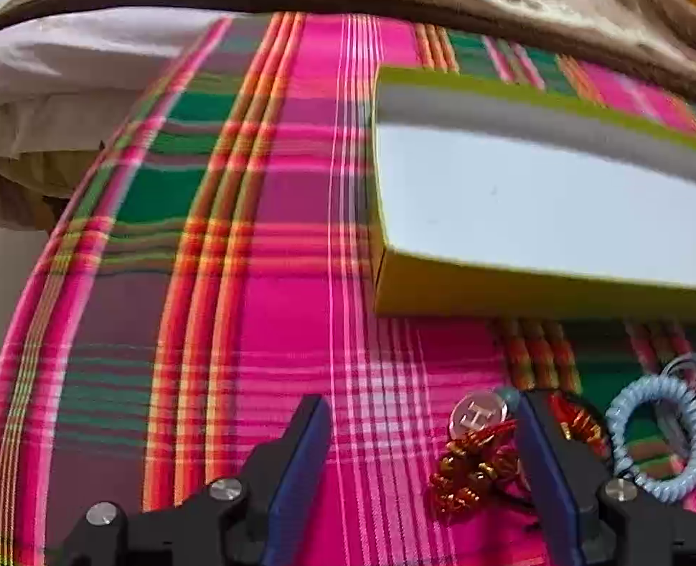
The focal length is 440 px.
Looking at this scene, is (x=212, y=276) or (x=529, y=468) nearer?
(x=529, y=468)

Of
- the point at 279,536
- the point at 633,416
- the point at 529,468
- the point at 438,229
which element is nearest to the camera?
the point at 279,536

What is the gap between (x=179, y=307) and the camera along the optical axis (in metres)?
0.158

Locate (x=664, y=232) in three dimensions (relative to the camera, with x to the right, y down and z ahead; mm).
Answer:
(187, -32, 213)

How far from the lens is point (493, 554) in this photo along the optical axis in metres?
0.113

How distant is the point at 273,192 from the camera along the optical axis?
20.0 centimetres

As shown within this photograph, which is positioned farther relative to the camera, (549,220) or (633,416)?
(549,220)

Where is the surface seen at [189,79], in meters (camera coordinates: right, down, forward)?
(-0.110, -0.133, 0.259)

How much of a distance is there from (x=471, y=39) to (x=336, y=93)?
17.9 cm

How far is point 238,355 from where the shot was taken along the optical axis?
0.149m

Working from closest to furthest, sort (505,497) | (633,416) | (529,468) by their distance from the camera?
(529,468) < (505,497) < (633,416)

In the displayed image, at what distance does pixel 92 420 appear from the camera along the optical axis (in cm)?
12.7

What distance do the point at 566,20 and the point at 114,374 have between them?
95.8cm

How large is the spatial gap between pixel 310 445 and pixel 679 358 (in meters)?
0.159

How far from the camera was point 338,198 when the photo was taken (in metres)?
0.202

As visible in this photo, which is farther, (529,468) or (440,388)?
(440,388)

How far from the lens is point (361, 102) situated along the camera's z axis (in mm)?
259

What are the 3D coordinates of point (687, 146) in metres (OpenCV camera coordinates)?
(0.248, -0.106, 0.246)

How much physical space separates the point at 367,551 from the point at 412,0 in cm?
53.6

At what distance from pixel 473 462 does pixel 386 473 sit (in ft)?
0.089

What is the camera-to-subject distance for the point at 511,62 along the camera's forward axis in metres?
0.332

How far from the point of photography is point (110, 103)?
1.453ft

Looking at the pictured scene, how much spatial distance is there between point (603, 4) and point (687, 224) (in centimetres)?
120.3
